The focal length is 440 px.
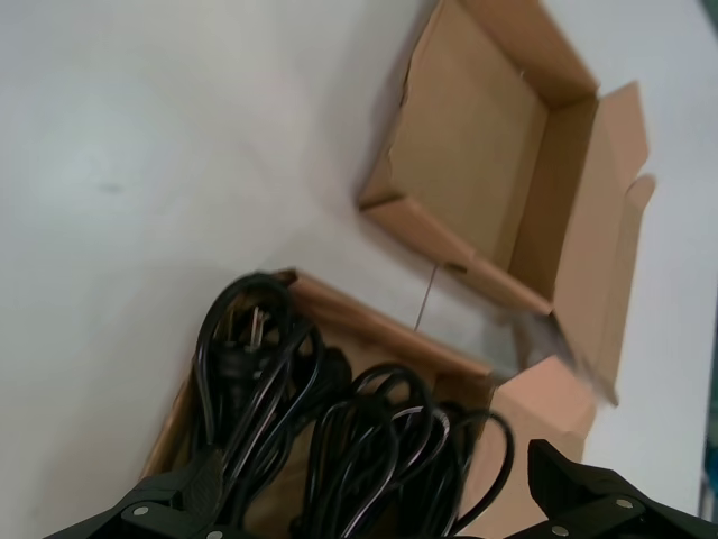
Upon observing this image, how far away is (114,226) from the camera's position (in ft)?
0.764

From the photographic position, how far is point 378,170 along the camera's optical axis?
300mm

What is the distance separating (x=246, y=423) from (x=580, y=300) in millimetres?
354

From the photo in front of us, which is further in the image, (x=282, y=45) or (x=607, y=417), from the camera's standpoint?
(x=607, y=417)

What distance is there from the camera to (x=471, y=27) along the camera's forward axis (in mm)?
400

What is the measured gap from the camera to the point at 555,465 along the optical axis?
0.128 m

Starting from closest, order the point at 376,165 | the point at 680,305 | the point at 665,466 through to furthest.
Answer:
the point at 376,165 → the point at 665,466 → the point at 680,305

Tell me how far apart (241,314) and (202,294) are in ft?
0.133

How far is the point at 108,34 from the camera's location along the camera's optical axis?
0.237 metres

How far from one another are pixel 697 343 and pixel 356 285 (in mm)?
593

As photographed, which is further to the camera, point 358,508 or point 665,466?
point 665,466

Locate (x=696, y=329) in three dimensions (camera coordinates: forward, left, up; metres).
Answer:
(0.634, -0.489, -0.084)

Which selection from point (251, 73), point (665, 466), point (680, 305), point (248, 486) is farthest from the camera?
point (680, 305)

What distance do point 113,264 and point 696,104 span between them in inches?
34.07

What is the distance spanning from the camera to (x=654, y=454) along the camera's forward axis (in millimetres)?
533

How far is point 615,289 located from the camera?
506 millimetres

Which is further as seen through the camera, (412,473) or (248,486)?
(412,473)

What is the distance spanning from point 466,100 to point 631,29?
0.376 meters

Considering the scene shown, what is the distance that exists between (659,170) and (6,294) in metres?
0.732

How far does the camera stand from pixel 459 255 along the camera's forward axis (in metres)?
0.314

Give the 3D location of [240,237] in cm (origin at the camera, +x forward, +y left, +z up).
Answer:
(27.1, 7.4, 2.1)

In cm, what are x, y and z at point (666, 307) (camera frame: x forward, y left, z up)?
(59.1, -41.6, -4.8)

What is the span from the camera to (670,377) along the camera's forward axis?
57.7cm
